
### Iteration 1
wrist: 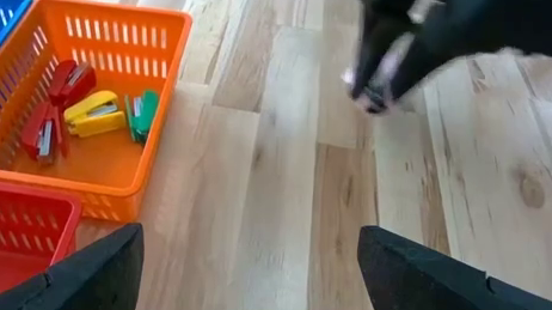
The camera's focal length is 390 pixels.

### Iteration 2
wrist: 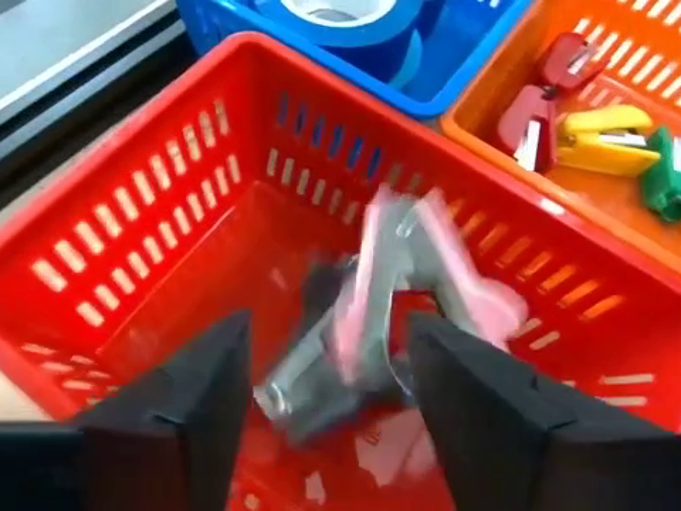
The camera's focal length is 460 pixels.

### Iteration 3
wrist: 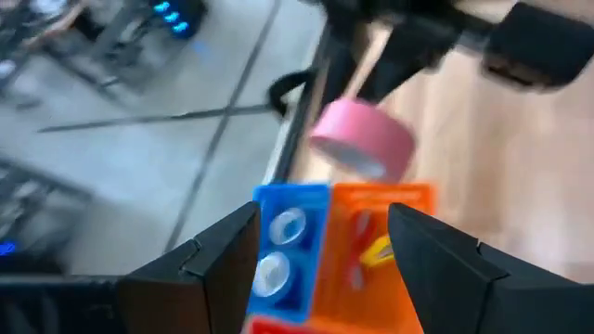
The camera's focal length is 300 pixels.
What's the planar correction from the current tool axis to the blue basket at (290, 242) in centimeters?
Left 2.2cm and down 15.4cm.

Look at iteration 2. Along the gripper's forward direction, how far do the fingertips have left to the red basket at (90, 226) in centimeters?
2.1cm.

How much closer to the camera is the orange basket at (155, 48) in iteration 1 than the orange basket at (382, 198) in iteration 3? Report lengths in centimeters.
5.5cm.

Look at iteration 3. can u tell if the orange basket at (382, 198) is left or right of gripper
Right.

